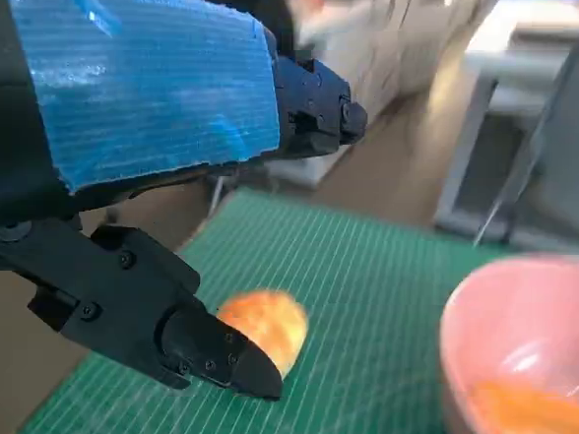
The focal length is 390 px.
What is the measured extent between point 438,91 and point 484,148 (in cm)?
171.3

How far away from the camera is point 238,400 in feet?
0.939

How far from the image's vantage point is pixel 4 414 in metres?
0.907

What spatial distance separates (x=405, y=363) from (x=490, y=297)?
0.088 meters

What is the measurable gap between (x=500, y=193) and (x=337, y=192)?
29.30 inches

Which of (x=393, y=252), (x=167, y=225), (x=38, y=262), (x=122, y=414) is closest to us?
(x=38, y=262)

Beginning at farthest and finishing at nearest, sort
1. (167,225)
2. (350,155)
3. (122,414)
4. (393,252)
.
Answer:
(350,155)
(167,225)
(393,252)
(122,414)

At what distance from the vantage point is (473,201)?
4.625 feet

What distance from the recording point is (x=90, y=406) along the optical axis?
27.5 centimetres

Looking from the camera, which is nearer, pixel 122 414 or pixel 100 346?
pixel 100 346

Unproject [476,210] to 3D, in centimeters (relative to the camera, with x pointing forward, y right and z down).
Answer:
(141.8, 67.8, -2.5)

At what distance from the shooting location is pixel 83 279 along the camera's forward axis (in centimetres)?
7.5

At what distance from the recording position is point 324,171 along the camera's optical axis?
5.886 ft

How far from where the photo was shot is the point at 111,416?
0.270m

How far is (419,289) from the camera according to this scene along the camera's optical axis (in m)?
0.389

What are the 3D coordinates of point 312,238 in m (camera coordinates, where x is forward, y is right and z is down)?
(0.448, 0.026, 0.025)

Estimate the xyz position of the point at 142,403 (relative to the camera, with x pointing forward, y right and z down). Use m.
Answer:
(0.280, -0.110, 0.139)

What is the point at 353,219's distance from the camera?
483 millimetres

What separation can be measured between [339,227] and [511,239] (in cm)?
120.9

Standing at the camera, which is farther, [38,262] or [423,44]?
[423,44]

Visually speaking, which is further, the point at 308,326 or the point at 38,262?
the point at 308,326

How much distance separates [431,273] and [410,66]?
2.280 metres
